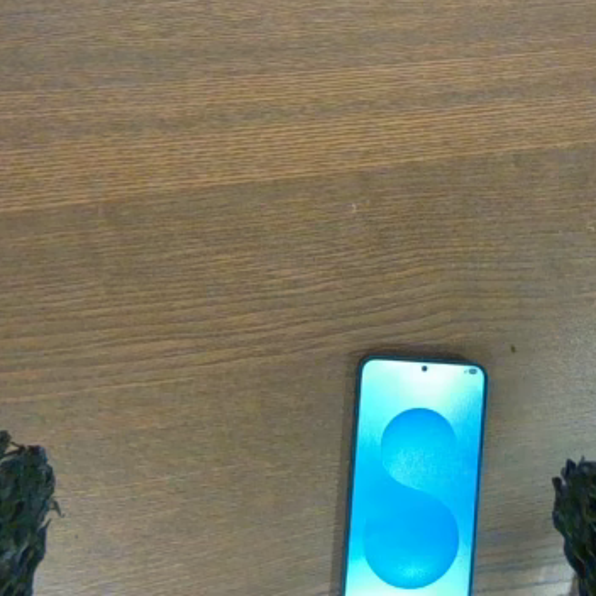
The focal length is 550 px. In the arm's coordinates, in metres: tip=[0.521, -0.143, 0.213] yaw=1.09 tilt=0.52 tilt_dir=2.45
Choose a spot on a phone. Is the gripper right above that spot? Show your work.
Phone: pixel (419, 435)
Spot straight below the gripper: (267, 369)
Error right in the picture: about 0.087 m
Error up in the picture: about -0.038 m
Picture right, in the arm's axes = (cos(yaw), sin(yaw)) = (cos(1.09), sin(1.09)) = (0.462, 0.887)
Picture up, in the arm's axes = (-sin(yaw), cos(yaw)) = (-0.887, 0.462)
Move = error right * picture right + error up * picture up = 0.087 * (0.462, 0.887) + (-0.038) * (-0.887, 0.462) = (0.074, 0.060) m
New position = tip + move = (0.521, -0.143) + (0.074, 0.060) = (0.595, -0.083) m
Distance to move = sqrt(0.074^2 + 0.060^2) = 0.095 m
Lined up (within 0.02 m)? 0.095 >= 0.02, so no
